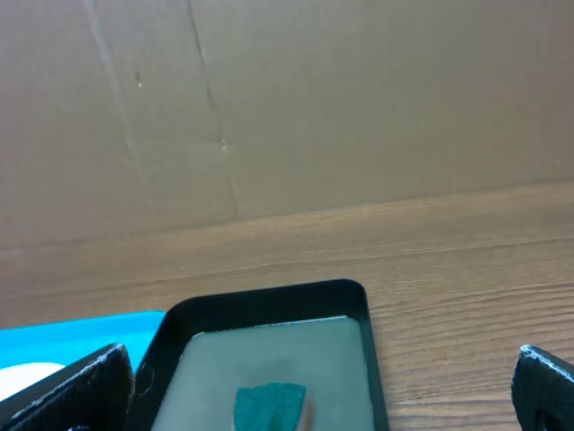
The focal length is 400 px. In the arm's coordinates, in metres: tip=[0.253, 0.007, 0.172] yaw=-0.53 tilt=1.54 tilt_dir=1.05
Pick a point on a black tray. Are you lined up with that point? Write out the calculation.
Black tray: at (330, 298)
Going straight down, the gripper lands: below the image
Error right in the image ~ -0.017 m
Error up in the image ~ 0.236 m
Image right, in the arm's axes = (cos(yaw), sin(yaw)) = (cos(-0.53), sin(-0.53)) = (0.863, -0.506)
Image up, in the arm's axes = (-sin(yaw), cos(yaw)) = (0.506, 0.863)
Move = error right * image right + error up * image up = -0.017 * (0.863, -0.506) + 0.236 * (0.506, 0.863) = (0.105, 0.212) m
New position = tip + move = (0.253, 0.007) + (0.105, 0.212) = (0.358, 0.219) m
Length of the move = sqrt(0.105**2 + 0.212**2) = 0.237 m
Lined up (within 0.02 m)? 0.237 >= 0.02, so no
